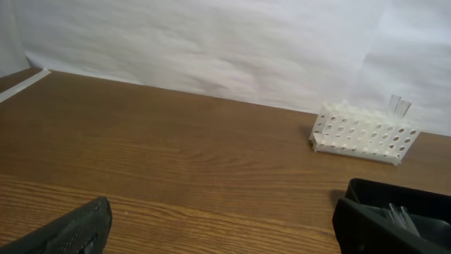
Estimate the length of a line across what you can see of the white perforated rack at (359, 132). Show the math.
Real span: about 18.9 cm
Edge pixels: (317, 119), (417, 136)
Span in pixels = sqrt((417 - 317)^2 + (136 - 119)^2) = 101 px
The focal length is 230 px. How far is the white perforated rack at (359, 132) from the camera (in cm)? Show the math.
Distance = focal length * real span / span in pixels = 230 * 18.9 / 101 = 43.0 cm
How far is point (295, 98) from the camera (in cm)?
61.5
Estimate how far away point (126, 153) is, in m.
0.38
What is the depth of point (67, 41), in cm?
57.6
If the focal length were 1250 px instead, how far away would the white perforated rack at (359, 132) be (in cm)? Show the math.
Distance = focal length * real span / span in pixels = 1250 * 18.9 / 101 = 233.9 cm
